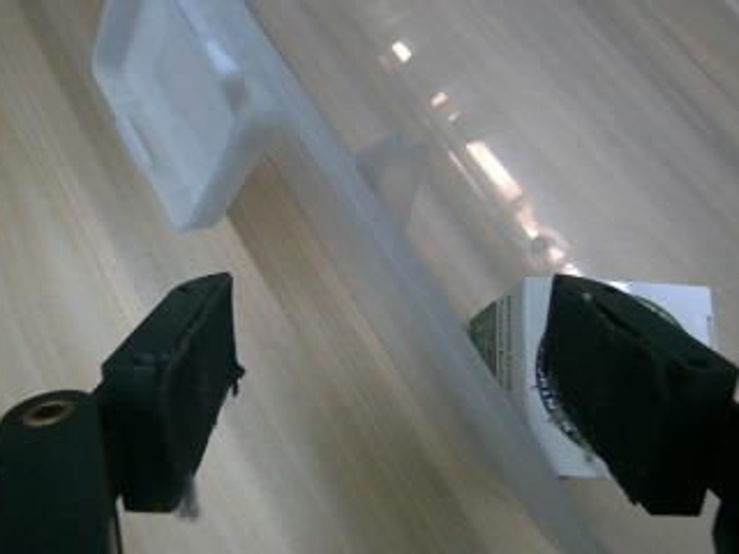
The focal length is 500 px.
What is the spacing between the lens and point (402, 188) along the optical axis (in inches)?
7.86

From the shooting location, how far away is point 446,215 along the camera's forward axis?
19.7 centimetres

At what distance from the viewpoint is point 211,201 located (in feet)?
0.420

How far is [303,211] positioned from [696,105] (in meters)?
0.170

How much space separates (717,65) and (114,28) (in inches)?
9.30

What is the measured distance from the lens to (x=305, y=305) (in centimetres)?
18.6

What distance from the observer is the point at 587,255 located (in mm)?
195

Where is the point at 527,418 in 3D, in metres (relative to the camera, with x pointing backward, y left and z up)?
(-0.115, -0.036, -0.032)

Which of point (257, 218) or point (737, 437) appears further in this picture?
point (257, 218)

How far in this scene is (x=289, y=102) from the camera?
98mm

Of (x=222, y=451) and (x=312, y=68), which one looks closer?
(x=222, y=451)

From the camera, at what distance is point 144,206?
0.194 metres

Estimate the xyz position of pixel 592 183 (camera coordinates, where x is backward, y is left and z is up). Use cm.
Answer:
(-20.3, -8.8, 3.7)

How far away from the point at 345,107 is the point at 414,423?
0.129m

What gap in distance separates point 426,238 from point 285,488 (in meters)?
0.103

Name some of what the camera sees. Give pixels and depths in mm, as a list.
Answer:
- green label (504, 335): 134 mm
- white latch (185, 128): 131 mm

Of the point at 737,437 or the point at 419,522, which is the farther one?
the point at 419,522

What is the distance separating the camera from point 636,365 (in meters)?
0.075
